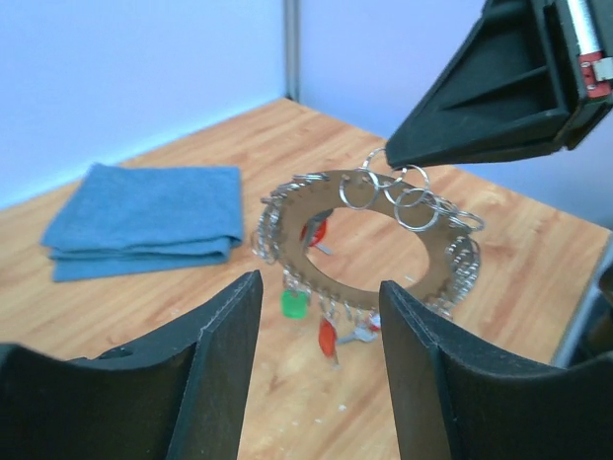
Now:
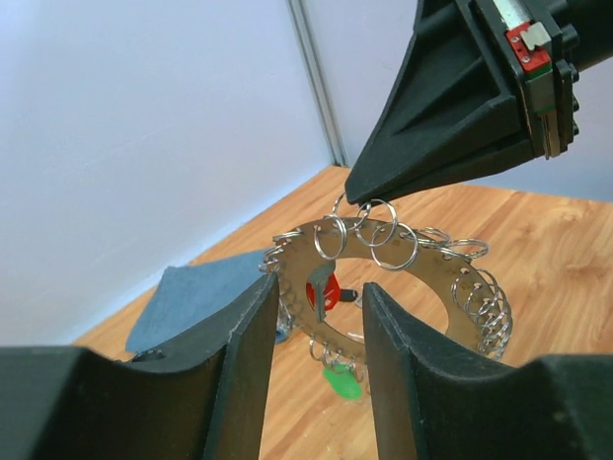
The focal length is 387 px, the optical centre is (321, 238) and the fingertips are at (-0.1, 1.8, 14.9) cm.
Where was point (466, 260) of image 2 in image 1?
[467, 230]
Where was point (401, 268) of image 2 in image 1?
[417, 229]
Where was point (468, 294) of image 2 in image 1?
[454, 257]
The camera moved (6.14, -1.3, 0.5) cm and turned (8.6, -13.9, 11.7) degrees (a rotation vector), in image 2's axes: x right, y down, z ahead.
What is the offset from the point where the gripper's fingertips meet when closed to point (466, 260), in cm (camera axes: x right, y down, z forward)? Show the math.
Match in image 1: (467, 230)
Lens distortion: small
Without the rotation = (467, 230) rotated by (-8.6, 13.9, -11.7) degrees = (588, 247)
Parallax in x = 588 - 466 = 122 px
Pixels from centre = 588 - 321 = 267 px
Depth = (focal length * move right - pixels from centre * move ahead) / parallax = (387 * 6.14 - 267 * 0.5) / 122 = (2376.18 - 133.5) / 122 = 2242.68 / 122 = 18.4 cm
Right of the camera = (x - centre x) * depth / focal length = (466 - 321) * 18.4 / 387 = 6.9 cm
Down from the camera = (y - centre y) * depth / focal length = (260 - 238) * 18.4 / 387 = 1.0 cm
Offset = (right, down, depth) - fingertips = (6.9, 1.0, 18.4) - (-0.1, 1.8, 14.9) = (7.0, -0.8, 3.5) cm
Between the fingers? no
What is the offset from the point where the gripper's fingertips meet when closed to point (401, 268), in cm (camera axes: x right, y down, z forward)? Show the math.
Match in image 1: (417, 229)
Lens distortion: small
Without the rotation = (417, 229) rotated by (-8.6, 13.9, -11.7) degrees = (527, 258)
Parallax in x = 527 - 401 = 126 px
Pixels from centre = 527 - 321 = 206 px
Depth = (focal length * move right - pixels from centre * move ahead) / parallax = (387 * 6.14 - 206 * 0.5) / 126 = (2376.18 - 103) / 126 = 2273.18 / 126 = 18.0 cm
Right of the camera = (x - centre x) * depth / focal length = (401 - 321) * 18.0 / 387 = 3.7 cm
Down from the camera = (y - centre y) * depth / focal length = (268 - 238) * 18.0 / 387 = 1.4 cm
Offset = (right, down, depth) - fingertips = (3.7, 1.4, 18.0) - (-0.1, 1.8, 14.9) = (3.8, -0.4, 3.1) cm
Between the fingers? no
